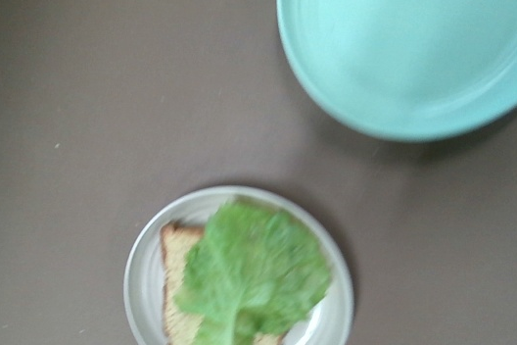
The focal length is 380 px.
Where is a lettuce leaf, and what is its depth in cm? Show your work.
Location: (258, 273)
Edges: (185, 270), (277, 335)
Span in pixels = sqrt((277 - 185)^2 + (335 - 270)^2) = 113 px
Real span: about 9.4 cm
Depth = focal length * real span / span in pixels = 380 * 9.4 / 113 = 31.6 cm
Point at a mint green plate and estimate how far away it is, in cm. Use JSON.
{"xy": [405, 66], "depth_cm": 27.6}
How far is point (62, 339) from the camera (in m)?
0.410
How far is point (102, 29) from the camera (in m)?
0.327
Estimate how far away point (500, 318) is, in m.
0.308
